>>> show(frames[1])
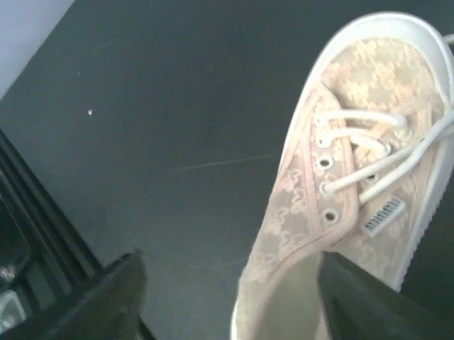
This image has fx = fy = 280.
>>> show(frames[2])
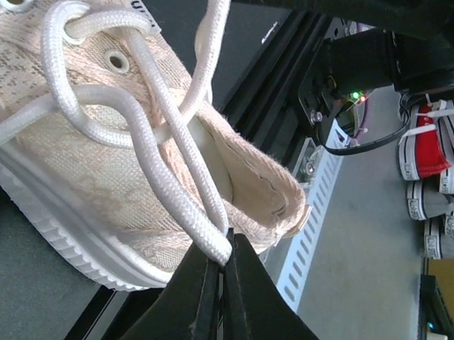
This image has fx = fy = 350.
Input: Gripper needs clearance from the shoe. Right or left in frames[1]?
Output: left
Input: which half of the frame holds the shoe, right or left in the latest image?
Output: left
